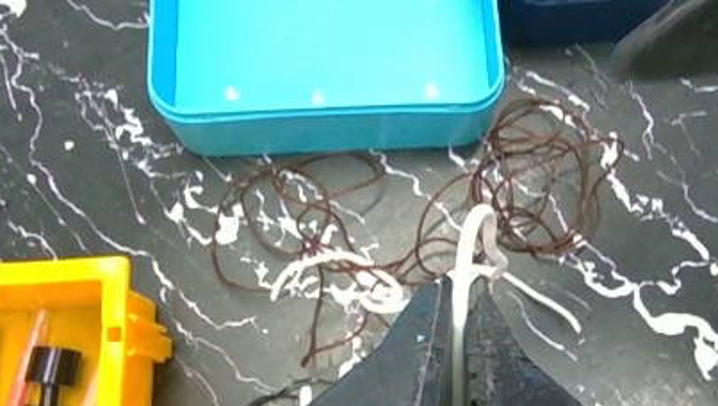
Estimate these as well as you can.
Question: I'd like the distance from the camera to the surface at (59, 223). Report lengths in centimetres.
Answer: 44.9 centimetres

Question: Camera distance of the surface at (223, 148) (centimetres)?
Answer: 44.6 centimetres

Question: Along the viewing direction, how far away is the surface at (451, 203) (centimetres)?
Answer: 44.2 centimetres

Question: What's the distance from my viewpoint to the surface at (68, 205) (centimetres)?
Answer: 45.2 centimetres

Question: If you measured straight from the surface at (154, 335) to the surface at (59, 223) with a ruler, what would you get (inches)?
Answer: 4.0 inches

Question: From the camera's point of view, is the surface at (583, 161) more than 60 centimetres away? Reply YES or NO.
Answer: NO

